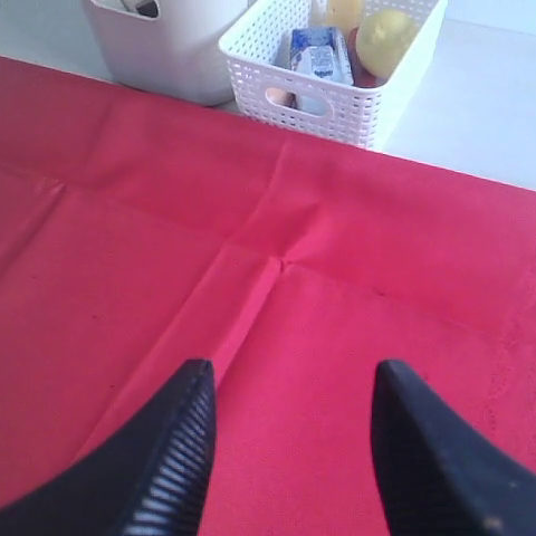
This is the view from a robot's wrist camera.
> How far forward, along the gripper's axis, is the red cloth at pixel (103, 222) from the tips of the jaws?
About 321 millimetres along the axis.
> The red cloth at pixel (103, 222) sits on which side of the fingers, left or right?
I'm going with left.
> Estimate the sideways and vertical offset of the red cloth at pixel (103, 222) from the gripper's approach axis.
Move 148 millimetres left and 63 millimetres down.
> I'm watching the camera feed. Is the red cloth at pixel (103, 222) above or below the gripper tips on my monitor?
The red cloth at pixel (103, 222) appears above the gripper tips in the photo.
